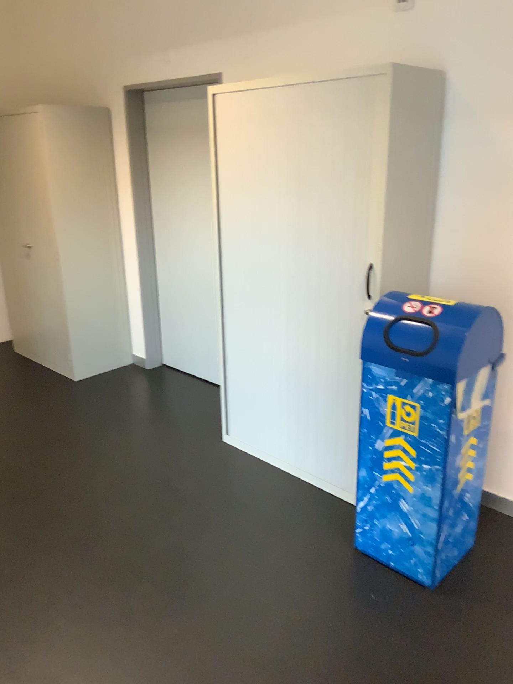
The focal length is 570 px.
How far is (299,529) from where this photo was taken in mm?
2525

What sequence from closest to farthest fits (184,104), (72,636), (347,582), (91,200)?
(72,636), (347,582), (184,104), (91,200)

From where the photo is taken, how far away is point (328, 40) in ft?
8.82

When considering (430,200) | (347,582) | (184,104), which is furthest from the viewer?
(184,104)

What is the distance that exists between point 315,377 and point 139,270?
2.05m

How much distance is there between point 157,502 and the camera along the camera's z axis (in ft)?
8.93

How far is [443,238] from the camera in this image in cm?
253

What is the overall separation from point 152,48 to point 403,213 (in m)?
2.23

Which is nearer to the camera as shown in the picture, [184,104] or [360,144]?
[360,144]

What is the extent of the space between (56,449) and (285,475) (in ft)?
4.32

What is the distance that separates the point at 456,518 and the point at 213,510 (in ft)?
3.61

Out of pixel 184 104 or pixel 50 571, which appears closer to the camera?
pixel 50 571

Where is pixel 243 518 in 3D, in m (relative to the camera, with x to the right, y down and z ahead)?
(-0.06, 0.84, 2.60)

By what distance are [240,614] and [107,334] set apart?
2727 millimetres

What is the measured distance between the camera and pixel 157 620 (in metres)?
2.03

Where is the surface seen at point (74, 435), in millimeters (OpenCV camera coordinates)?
(-1072, 600, 3373)

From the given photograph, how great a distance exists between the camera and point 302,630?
1980 millimetres

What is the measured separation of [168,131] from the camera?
3859 millimetres

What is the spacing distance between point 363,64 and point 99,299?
2527 millimetres

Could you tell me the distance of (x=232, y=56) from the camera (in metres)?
3.15

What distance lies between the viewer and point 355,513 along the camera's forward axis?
240cm

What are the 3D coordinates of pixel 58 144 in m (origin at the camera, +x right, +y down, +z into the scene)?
(-1.30, -1.26, 3.77)

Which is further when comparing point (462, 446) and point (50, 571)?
point (50, 571)
